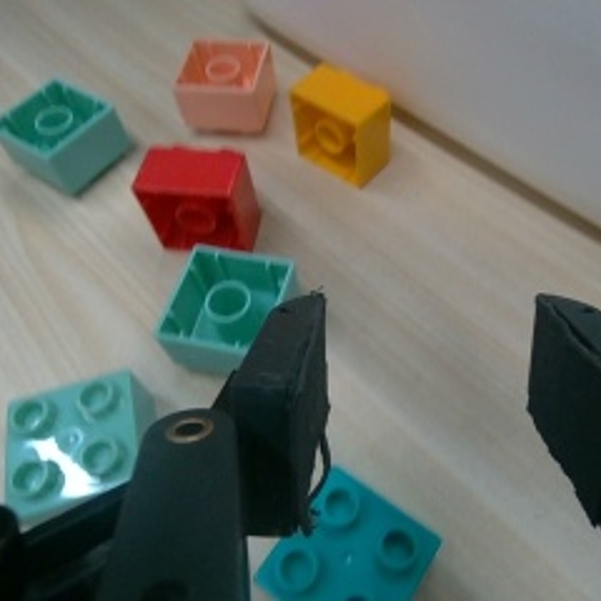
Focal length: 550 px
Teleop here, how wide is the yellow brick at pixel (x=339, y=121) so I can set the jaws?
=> roughly 3.8 centimetres
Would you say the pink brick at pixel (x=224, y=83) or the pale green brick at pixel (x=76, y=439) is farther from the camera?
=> the pink brick
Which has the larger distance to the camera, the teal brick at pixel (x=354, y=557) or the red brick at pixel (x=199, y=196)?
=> the red brick
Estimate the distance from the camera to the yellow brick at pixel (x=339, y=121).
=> roughly 18.9 centimetres
